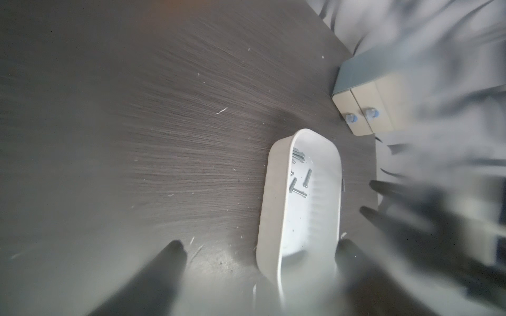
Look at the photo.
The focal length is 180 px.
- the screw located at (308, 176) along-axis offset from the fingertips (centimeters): 25.7
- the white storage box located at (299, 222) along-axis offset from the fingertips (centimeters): 19.9
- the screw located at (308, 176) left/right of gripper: right
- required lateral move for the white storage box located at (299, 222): right
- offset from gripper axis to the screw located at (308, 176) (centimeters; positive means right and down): (11.5, 12.2)
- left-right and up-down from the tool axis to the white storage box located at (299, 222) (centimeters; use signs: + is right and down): (9.0, 18.8)
